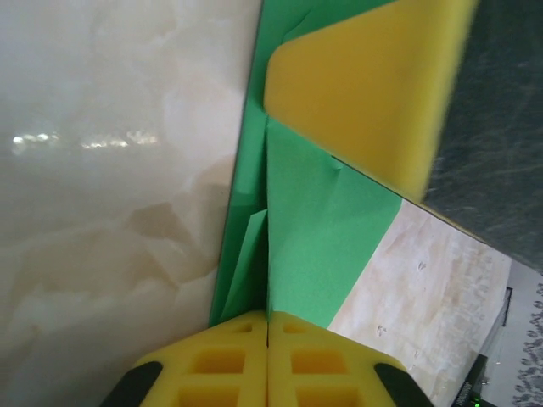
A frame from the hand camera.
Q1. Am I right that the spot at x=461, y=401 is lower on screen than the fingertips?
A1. yep

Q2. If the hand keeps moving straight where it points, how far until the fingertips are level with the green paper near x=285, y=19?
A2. around 23mm

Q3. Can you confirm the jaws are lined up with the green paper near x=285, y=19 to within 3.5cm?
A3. nope

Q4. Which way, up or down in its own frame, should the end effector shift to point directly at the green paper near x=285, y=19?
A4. up

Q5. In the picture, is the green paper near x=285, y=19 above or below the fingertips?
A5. above

